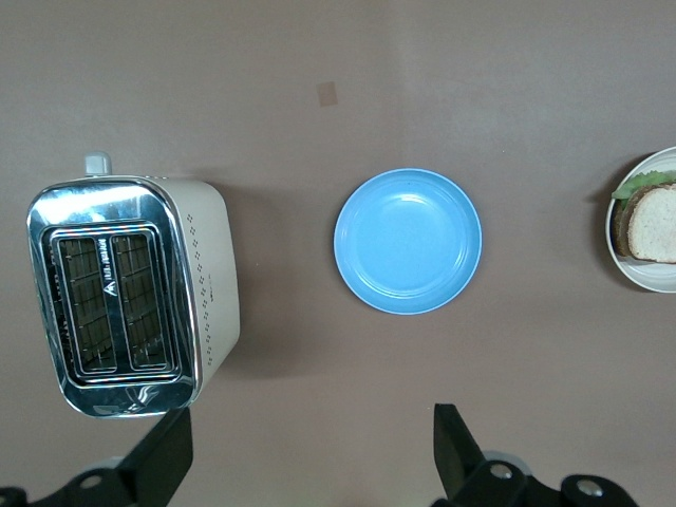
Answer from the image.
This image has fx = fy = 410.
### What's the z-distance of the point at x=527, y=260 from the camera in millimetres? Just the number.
579

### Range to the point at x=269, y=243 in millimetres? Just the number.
577

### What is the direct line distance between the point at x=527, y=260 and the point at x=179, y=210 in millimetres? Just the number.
462

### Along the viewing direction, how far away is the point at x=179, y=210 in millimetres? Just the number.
401

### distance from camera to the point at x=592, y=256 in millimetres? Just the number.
578

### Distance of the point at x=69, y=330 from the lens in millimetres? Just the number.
407

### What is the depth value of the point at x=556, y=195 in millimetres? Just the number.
564

